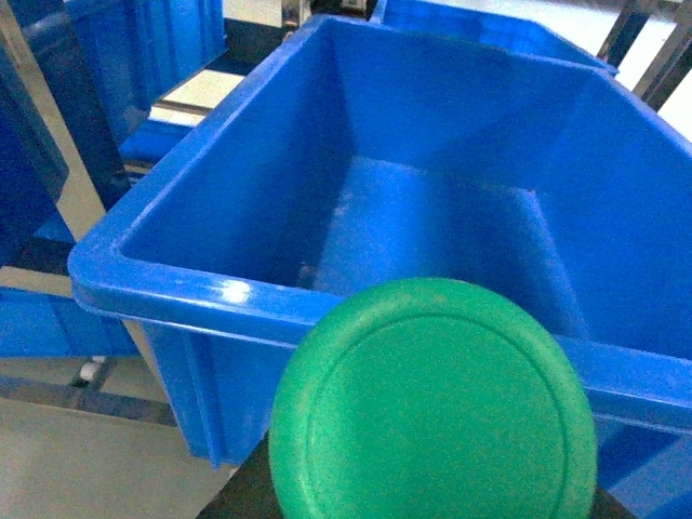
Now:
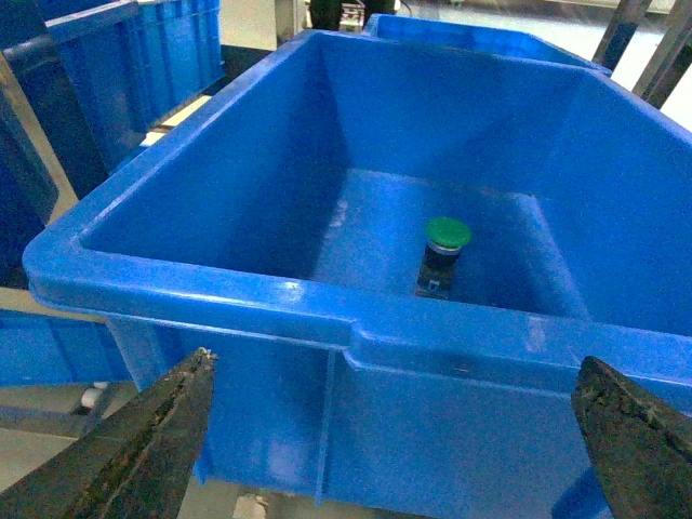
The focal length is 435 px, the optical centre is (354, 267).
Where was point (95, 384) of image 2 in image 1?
[93, 358]
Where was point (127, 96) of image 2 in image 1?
[132, 74]
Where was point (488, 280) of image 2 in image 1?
[486, 276]
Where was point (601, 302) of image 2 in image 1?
[594, 302]
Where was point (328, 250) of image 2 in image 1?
[332, 240]
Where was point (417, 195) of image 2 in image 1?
[420, 186]
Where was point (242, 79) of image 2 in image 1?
[258, 72]
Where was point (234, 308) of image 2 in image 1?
[269, 321]
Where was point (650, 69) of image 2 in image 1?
[654, 66]
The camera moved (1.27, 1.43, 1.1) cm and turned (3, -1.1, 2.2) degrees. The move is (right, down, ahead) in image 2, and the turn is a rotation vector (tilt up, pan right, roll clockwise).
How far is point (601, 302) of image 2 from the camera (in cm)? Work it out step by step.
In image 1: (594, 302)
Lens distortion: small
Corrected for the turn = (594, 302) rotated by (-3, 1.1, -2.2) degrees = (608, 316)
Disparity in y = 316 − 302 = 14 px
Pixels from centre = 316 − 267 = 49 px
Depth = (focal length × move down − pixels from centre × move ahead) ÷ disparity = (435 × 1.43 − 49 × 1.1) ÷ 14 = (622.05 − 53.9) ÷ 14 = 568.15 ÷ 14 = 40.6 cm
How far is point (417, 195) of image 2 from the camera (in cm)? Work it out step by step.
In image 1: (420, 186)
Lens distortion: small
Corrected for the turn = (420, 186) rotated by (-3, 1.1, -2.2) degrees = (425, 207)
Disparity in y = 207 − 195 = 12 px
Pixels from centre = 207 − 267 = -60 px
Depth = (focal length × move down − pixels from centre × move ahead) ÷ disparity = (435 × 1.43 − (-60) × 1.1) ÷ 12 = (622.05 − (-66)) ÷ 12 = 688.05 ÷ 12 = 57.3 cm
